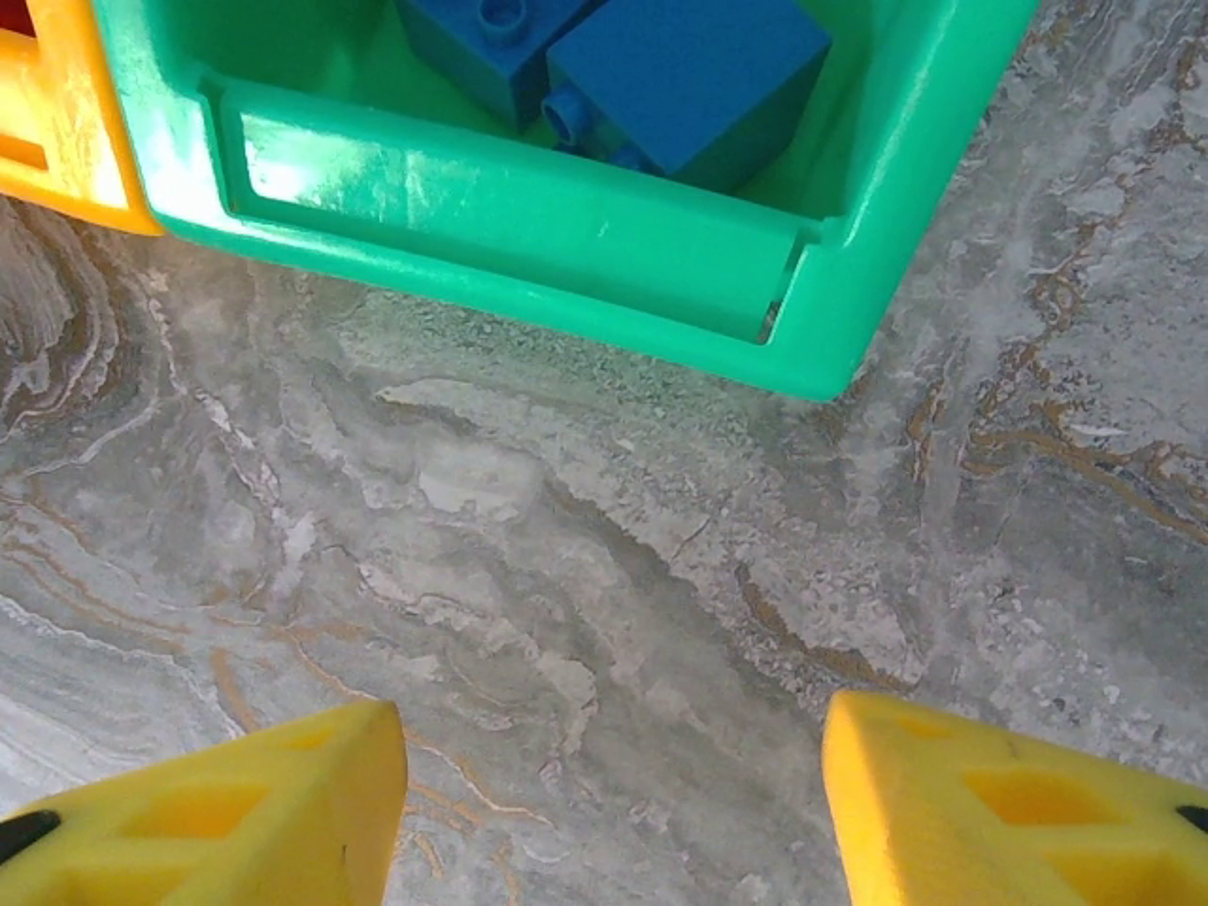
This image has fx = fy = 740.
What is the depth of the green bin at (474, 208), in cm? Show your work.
Real size: about 12.2 cm
Opposite edges: (150, 200), (937, 200)
Size in the image = 937 - 150 = 787 px
Depth = focal length * real size / size in the image = 740 * 12.2 / 787 = 11.5 cm
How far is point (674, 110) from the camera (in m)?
0.123
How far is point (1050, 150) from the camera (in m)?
0.157
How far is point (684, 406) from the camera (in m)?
0.150
